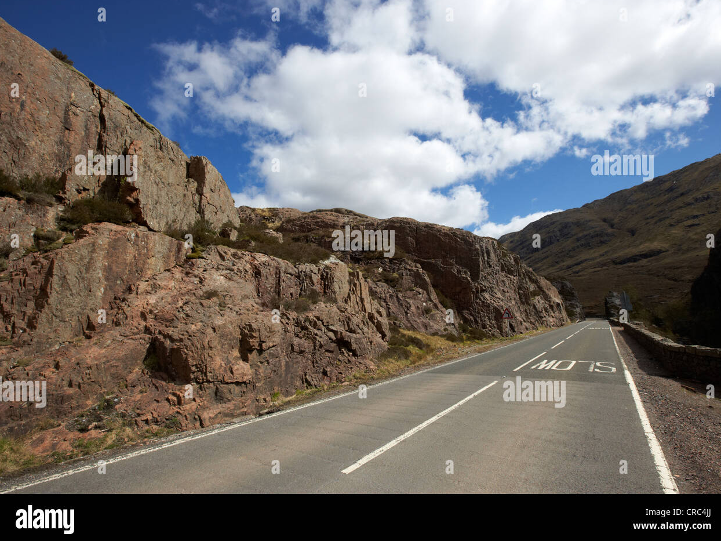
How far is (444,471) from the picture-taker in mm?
4724

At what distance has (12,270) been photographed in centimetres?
758

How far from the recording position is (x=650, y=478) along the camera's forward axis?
177 inches

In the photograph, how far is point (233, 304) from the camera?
1059 cm

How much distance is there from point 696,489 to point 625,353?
18.0 meters

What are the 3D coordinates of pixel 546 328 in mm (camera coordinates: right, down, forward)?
(24049, 7494, 46904)

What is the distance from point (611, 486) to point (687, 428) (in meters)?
3.82

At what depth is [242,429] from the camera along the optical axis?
6.97 m

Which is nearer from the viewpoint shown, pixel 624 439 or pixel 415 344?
pixel 624 439

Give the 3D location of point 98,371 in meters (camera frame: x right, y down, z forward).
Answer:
(-5.20, 2.01, 7.27)

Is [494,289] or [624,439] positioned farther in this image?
[494,289]

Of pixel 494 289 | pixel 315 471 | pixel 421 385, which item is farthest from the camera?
pixel 494 289

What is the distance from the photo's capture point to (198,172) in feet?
52.4

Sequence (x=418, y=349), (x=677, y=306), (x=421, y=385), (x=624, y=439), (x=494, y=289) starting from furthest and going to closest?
(x=677, y=306) → (x=494, y=289) → (x=418, y=349) → (x=421, y=385) → (x=624, y=439)

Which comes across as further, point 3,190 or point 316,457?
point 3,190

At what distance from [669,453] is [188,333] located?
934 cm

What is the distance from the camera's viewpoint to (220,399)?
852 cm

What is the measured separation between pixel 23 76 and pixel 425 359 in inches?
687

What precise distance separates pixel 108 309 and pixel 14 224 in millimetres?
2783

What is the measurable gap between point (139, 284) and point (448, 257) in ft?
90.4

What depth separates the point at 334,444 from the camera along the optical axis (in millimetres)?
5899

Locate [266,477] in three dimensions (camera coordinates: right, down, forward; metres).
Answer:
(-1.18, 2.62, 4.63)

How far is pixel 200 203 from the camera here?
15.6 meters
